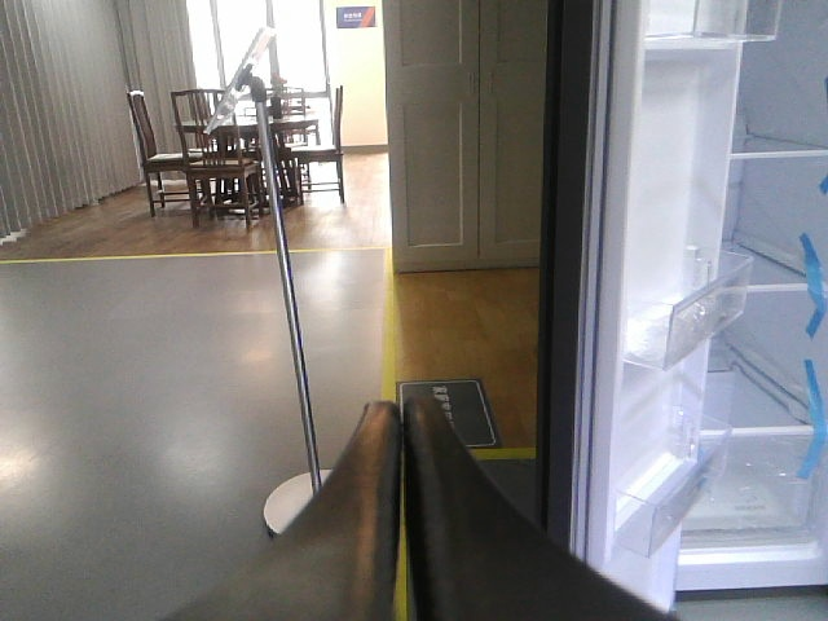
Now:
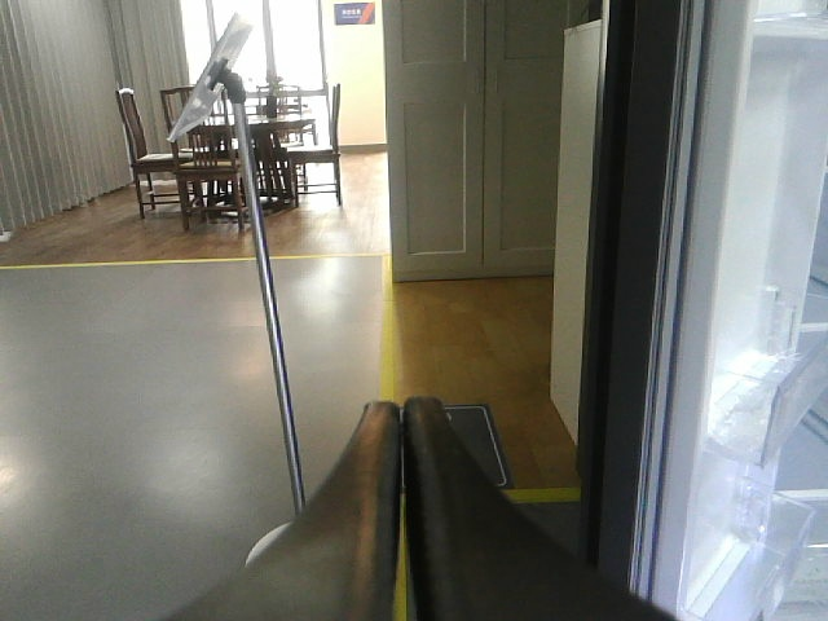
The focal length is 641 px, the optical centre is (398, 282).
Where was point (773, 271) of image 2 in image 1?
[692, 234]
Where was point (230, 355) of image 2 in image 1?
[242, 338]
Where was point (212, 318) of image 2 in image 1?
[224, 306]
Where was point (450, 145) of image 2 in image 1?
[447, 143]
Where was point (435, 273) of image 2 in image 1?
[433, 265]
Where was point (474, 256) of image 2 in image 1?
[470, 248]
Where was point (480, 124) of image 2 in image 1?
[475, 123]
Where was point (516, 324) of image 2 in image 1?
[509, 309]
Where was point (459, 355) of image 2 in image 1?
[455, 337]
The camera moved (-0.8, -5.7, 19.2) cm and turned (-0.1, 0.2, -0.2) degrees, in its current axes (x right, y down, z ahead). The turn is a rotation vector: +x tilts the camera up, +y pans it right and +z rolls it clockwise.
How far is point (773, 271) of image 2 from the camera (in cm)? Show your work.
Same point in image 1: (692, 234)
Lens distortion: small
With the camera's turn undone = (692, 234) rotated by (0.1, -0.2, 0.2) degrees = (690, 234)
Disparity in x = 690 - 773 = -83 px
Pixels from centre = 690 - 398 = 292 px
Depth = (focal length · move right - pixels from centre · move ahead) / disparity = (641 · (-0.8) - 292 · 19.2) / (-83) = (-512.8 - 5606.4) / (-83) = -6119.2 / (-83) = 73.7 cm
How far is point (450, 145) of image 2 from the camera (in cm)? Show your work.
Same point in image 1: (447, 143)
Lens distortion: small
With the camera's turn undone = (447, 143) rotated by (0.1, -0.2, 0.2) degrees = (445, 142)
Disparity in x = 445 - 450 = -5 px, too small to triangulate
Estimated depth ≈ 327.7 cm
